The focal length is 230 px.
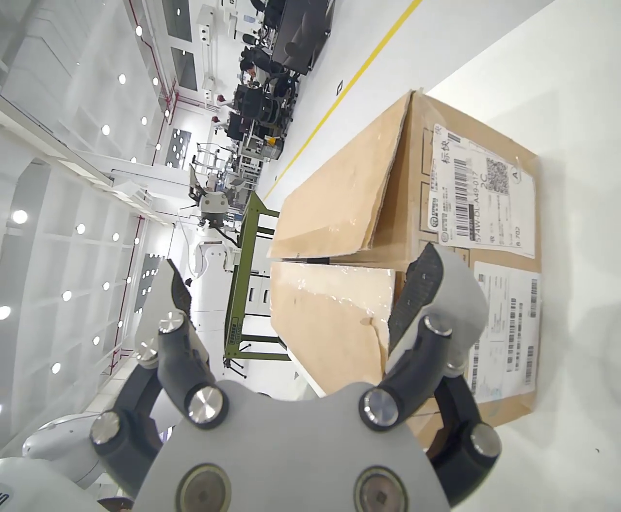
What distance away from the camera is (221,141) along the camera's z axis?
5.81 metres

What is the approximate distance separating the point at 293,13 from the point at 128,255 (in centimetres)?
695.9

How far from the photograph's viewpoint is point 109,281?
5921 millimetres

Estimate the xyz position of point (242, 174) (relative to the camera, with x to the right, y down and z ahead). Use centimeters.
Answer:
(-140.7, -171.4, 547.5)

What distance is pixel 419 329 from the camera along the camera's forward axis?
0.233 feet

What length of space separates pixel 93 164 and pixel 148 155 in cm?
194.7

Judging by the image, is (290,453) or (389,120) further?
(389,120)

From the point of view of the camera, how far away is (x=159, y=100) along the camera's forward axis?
6.31m

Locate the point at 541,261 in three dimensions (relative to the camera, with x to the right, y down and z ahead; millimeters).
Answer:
(217, 13, 191)

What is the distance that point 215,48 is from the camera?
4864 millimetres

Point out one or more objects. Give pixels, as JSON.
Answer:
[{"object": "box", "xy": [350, 204]}]

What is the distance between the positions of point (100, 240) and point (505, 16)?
7442 mm

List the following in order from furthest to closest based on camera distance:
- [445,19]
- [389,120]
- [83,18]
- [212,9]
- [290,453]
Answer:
[212,9] → [83,18] → [445,19] → [389,120] → [290,453]

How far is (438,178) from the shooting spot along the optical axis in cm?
15.8

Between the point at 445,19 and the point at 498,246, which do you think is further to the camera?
the point at 445,19

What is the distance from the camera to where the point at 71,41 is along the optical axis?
10.553 feet

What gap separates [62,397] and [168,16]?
28.329 feet

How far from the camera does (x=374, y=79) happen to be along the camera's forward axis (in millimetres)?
1666
